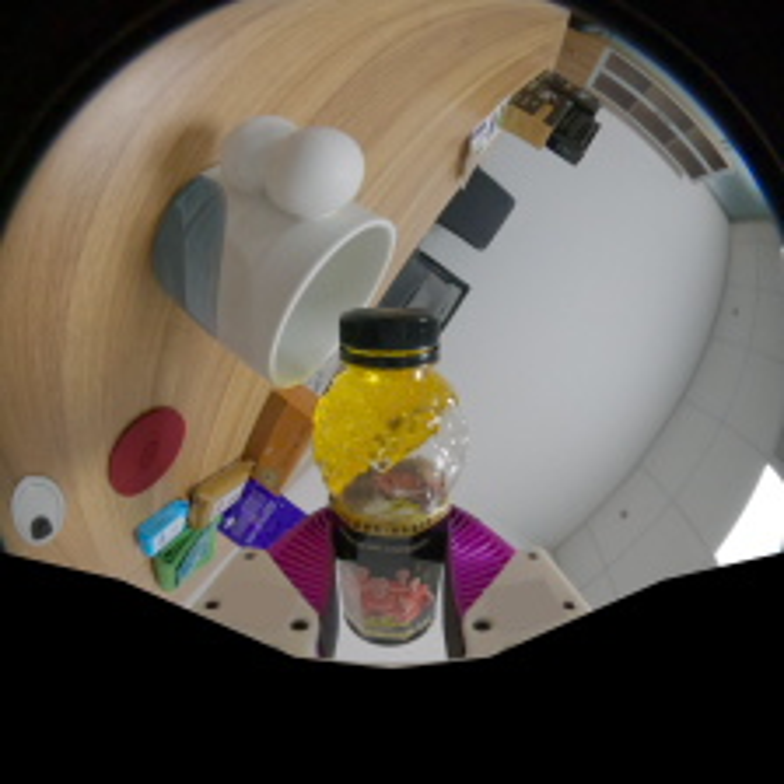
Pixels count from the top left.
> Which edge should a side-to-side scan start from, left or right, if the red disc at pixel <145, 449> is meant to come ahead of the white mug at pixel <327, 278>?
Left.
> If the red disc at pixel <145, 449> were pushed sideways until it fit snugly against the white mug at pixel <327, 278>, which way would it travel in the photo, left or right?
Right.
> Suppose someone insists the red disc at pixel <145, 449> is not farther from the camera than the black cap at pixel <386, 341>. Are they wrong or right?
Wrong.
